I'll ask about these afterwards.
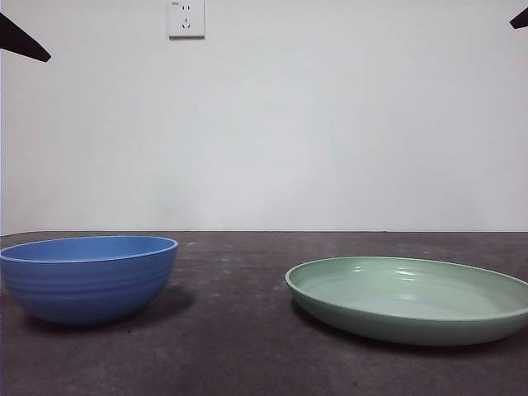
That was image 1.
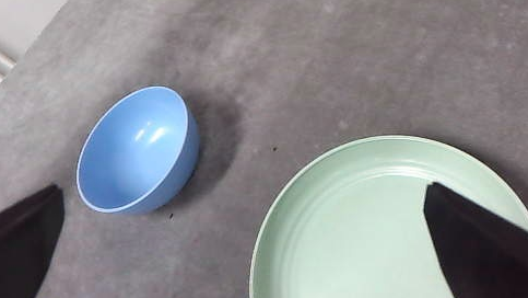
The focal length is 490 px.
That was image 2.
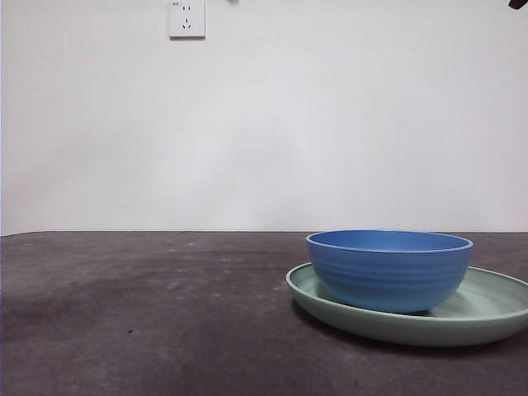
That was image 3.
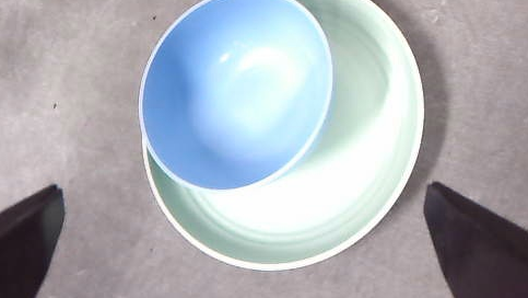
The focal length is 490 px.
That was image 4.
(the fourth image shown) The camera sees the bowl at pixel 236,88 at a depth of 0.373 meters.
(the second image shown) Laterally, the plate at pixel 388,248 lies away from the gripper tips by 0.104 meters to the right.
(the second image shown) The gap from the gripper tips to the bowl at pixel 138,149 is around 0.428 meters.
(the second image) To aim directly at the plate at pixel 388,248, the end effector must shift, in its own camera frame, down.
